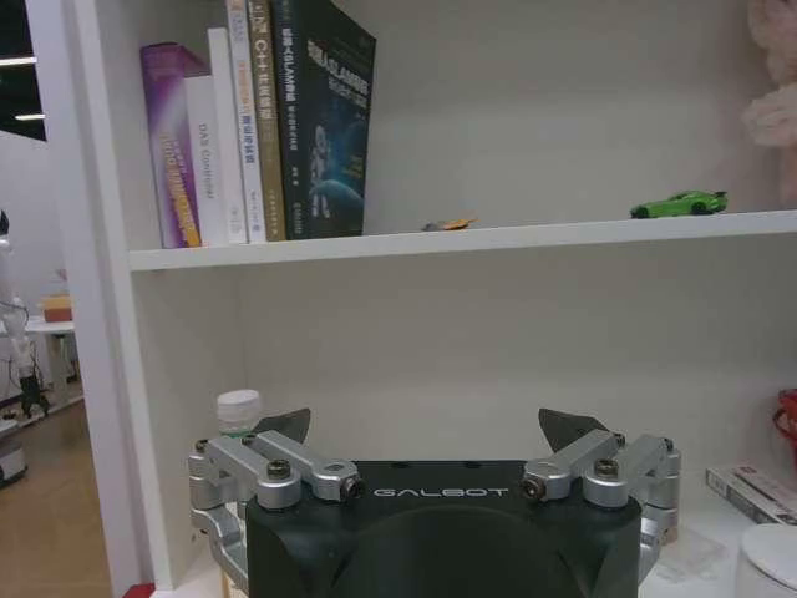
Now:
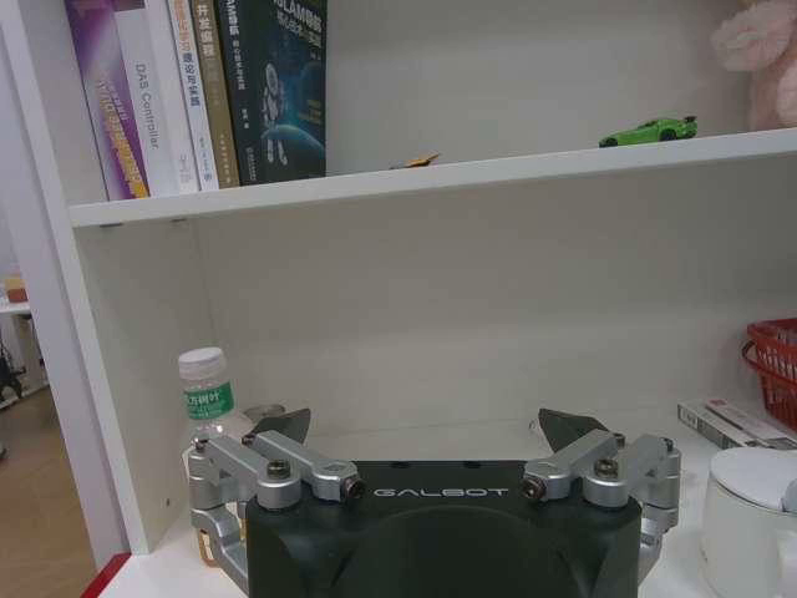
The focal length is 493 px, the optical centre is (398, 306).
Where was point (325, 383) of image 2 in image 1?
[350, 425]
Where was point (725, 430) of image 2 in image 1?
[755, 500]
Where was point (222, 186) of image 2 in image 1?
[269, 237]
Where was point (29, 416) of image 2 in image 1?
[52, 434]
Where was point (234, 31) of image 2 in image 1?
[291, 98]
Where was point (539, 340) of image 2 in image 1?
[565, 395]
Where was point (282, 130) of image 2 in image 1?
[326, 185]
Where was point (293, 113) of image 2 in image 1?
[337, 170]
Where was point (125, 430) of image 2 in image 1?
[160, 465]
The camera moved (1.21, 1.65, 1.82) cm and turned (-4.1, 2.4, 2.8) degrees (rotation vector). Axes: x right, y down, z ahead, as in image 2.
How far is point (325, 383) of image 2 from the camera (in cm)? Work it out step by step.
In image 1: (350, 425)
Lens distortion: small
Without the rotation = (350, 425) rotated by (4.1, -2.4, -2.8) degrees = (335, 391)
Parallax in x = 335 - 325 = 10 px
Pixels from centre = 335 - 398 = -63 px
Depth = (focal length · move right - pixels from centre · move ahead) / parallax = (493 · 1.21 - (-63) · 1.82) / 10 = (596.53 - (-114.66)) / 10 = 711.19 / 10 = 71.1 cm
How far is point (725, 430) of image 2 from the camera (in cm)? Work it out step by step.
In image 1: (755, 500)
Lens distortion: small
Without the rotation = (755, 500) rotated by (4.1, -2.4, -2.8) degrees = (724, 439)
Parallax in y = 439 - 430 = 9 px, too small to triangulate
Depth ≈ 57.0 cm
